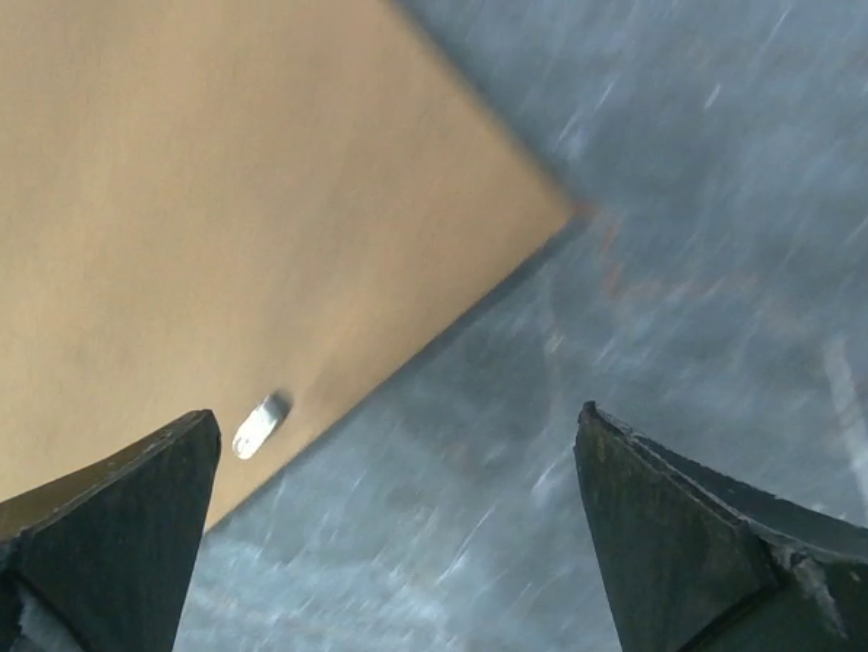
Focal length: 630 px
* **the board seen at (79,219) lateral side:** Left
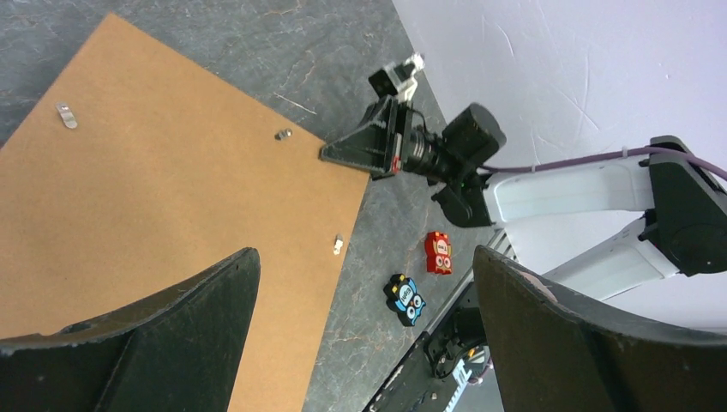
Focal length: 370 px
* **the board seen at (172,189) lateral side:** Left
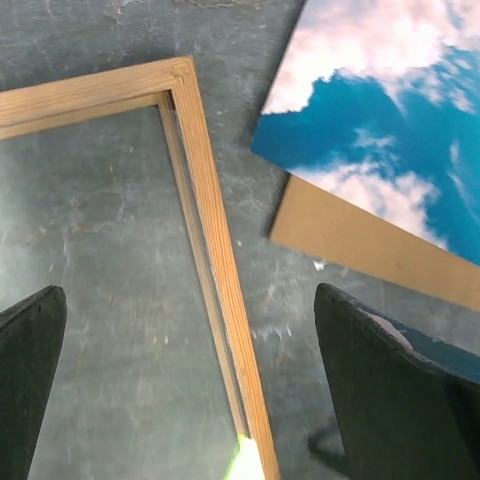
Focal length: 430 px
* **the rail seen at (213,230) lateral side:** Right
